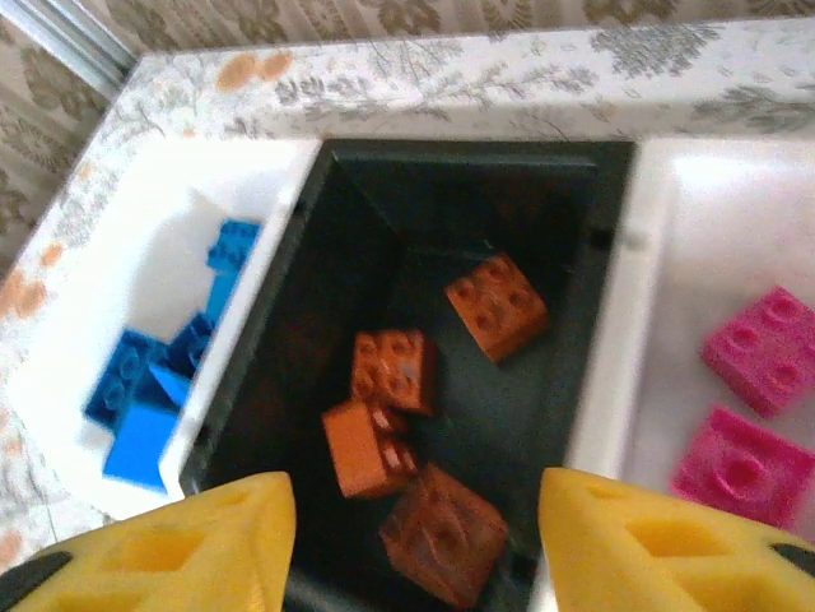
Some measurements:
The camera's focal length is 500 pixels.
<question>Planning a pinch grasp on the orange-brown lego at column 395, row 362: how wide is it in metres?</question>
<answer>Looks like 0.036 meters.</answer>
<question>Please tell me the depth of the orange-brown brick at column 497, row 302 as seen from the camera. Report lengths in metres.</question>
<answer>It's roughly 0.207 meters from the lens.</answer>
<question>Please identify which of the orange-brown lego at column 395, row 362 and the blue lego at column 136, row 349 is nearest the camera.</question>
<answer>The orange-brown lego is in front.</answer>
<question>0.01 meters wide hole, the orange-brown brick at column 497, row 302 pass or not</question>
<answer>Nope.</answer>
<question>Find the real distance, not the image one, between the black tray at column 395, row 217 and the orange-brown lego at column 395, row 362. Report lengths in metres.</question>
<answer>approx 0.066 meters</answer>
